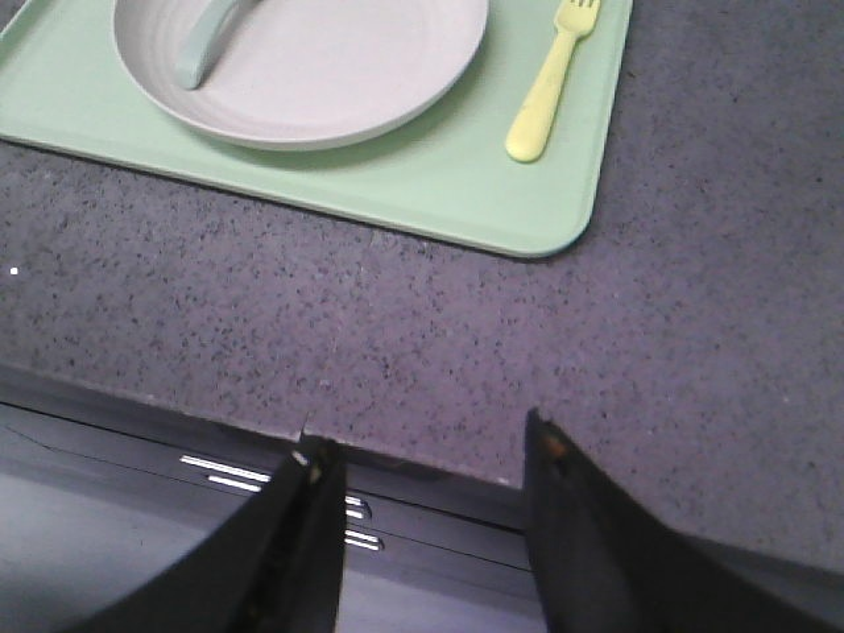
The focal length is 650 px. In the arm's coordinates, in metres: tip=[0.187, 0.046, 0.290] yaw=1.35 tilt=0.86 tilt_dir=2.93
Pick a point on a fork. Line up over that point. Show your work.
Fork: pixel (525, 125)
Going straight down, the gripper lands at: (443, 581)
Error right in the picture ≈ 0.056 m
Error up in the picture ≈ 0.241 m
Picture right, in the arm's axes = (cos(yaw), sin(yaw)) = (cos(1.35), sin(1.35)) = (0.219, 0.976)
Picture up, in the arm's axes = (-sin(yaw), cos(yaw)) = (-0.976, 0.219)
Move = error right * picture right + error up * picture up = 0.056 * (0.219, 0.976) + 0.241 * (-0.976, 0.219) = (-0.223, 0.107) m
Target = tip + move = (0.187, 0.046) + (-0.223, 0.107) = (-0.036, 0.153) m
Distance to move = sqrt((-0.223)^2 + 0.107^2) = 0.247 m
Lined up already (within 0.02 m)? 0.247 >= 0.02, so no
